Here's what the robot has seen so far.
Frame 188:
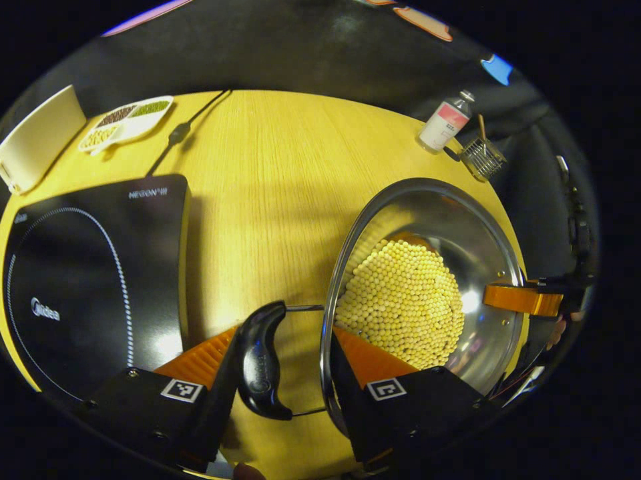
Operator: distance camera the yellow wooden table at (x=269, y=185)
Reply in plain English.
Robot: Approximately 20.5 cm.
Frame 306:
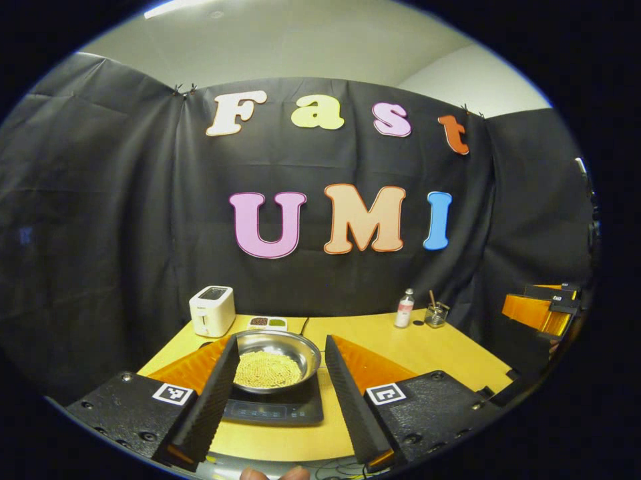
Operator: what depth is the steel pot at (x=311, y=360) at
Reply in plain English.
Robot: It's 45.8 cm away.
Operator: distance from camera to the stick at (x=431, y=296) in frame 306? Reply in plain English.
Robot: It's roughly 84.5 cm from the lens.
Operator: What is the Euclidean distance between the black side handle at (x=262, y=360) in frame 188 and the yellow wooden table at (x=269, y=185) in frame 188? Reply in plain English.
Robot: roughly 17.6 cm
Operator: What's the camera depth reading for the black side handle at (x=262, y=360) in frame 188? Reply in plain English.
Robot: Approximately 9.4 cm.
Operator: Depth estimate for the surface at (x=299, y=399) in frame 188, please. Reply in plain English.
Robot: Looks like 12.9 cm.
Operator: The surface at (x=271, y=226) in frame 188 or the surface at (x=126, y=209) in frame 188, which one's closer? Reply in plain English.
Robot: The surface at (x=126, y=209) in frame 188 is the nearer one.
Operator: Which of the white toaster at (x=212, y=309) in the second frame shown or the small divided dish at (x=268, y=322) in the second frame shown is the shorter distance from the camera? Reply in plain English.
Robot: The white toaster is closer to the camera.
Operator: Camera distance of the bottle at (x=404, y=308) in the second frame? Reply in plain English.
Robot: It's roughly 77.1 cm from the lens.
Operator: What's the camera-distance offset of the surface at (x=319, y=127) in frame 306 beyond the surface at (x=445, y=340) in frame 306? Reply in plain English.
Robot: Depth difference is 16.0 cm.
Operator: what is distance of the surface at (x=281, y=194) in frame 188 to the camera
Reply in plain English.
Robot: Looks like 20.5 cm.
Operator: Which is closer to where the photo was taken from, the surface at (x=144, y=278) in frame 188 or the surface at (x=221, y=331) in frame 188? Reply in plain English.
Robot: The surface at (x=144, y=278) in frame 188 is in front.
